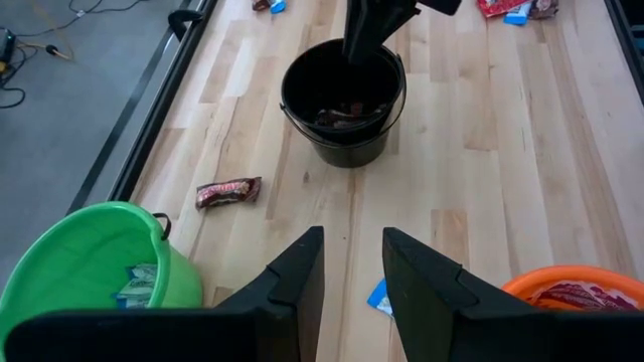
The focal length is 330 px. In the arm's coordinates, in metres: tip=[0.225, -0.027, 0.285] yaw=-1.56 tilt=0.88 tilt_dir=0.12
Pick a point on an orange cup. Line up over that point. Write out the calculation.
Orange cup: at (555, 287)
Spot straight below the gripper: (370, 331)
Error right in the picture ~ 0.145 m
Error up in the picture ~ 0.016 m
Picture right, in the arm's axes = (cos(yaw), sin(yaw)) = (cos(-1.56), sin(-1.56)) = (0.011, -1.000)
Picture up, in the arm's axes = (-sin(yaw), cos(yaw)) = (1.000, 0.011)
Move = error right * picture right + error up * picture up = 0.145 * (0.011, -1.000) + 0.016 * (1.000, 0.011) = (0.018, -0.145) m
New position = tip + move = (0.225, -0.027) + (0.018, -0.145) = (0.243, -0.172) m
Distance to move = sqrt(0.018**2 + (-0.145)**2) = 0.146 m
Lined up before the move (within 0.02 m)? 0.146 >= 0.02, so no
